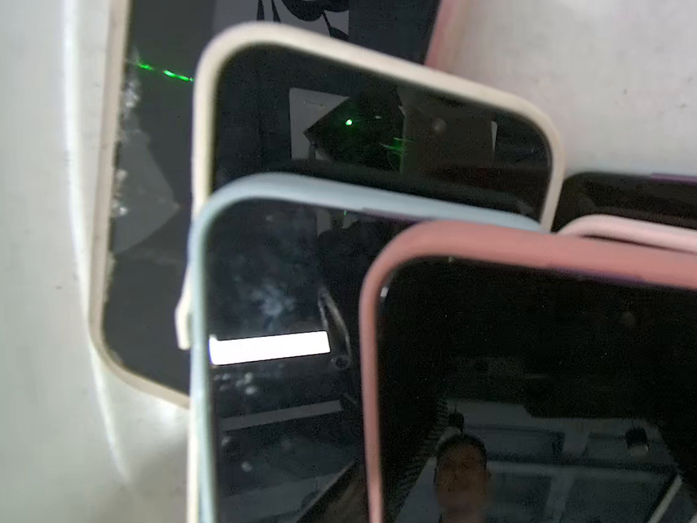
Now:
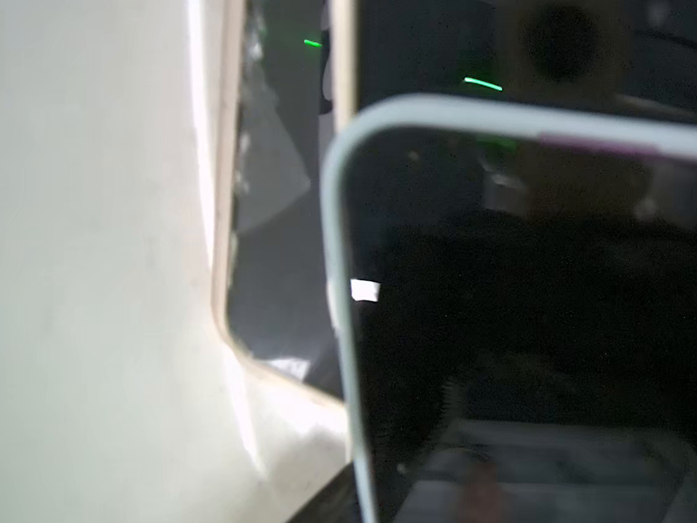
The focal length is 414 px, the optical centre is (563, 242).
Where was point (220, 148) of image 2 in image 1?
[99, 179]
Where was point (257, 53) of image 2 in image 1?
[132, 103]
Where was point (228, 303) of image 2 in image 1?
[104, 317]
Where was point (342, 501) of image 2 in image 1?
on the gripper
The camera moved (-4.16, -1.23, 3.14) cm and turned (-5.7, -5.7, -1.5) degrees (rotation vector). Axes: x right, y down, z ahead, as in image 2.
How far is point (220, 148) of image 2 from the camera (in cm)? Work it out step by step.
In image 1: (99, 179)
Lens distortion: small
Corrected for the turn = (99, 179) rotated by (5.7, 5.7, 1.5) degrees = (177, 134)
Disparity in x = 177 - 220 = -43 px
Pixels from centre = 177 - 563 = -386 px
Depth = (focal length × move right - pixels from centre × move ahead) / disparity = (414 × (-4.16) - (-386) × 3.14) / (-43) = (-1722.24 - (-1212.04)) / (-43) = -510.2 / (-43) = 11.9 cm
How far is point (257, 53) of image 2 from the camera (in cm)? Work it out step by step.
In image 1: (132, 103)
Lens distortion: small, but non-square pixels can throw off triangulation
Depth by eye ≈ 10.4 cm
